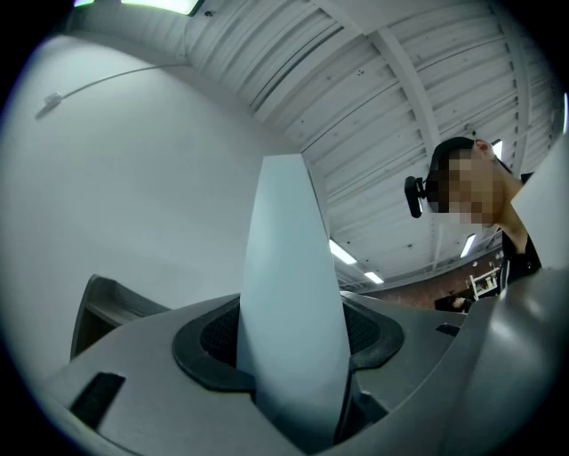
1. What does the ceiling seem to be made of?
Corrugated metal
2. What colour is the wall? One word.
White
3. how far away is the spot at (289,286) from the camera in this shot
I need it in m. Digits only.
0.09
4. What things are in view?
A pale upright tapered piece, grey and black gripper parts, a person with a dark device on their head, a wall, a ceiling and lights.
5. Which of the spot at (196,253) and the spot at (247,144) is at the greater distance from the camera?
spot at (247,144)
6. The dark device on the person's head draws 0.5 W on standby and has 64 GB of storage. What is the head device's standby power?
The head device draws 0.5 W on standby.
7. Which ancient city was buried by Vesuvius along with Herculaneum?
Pompeii
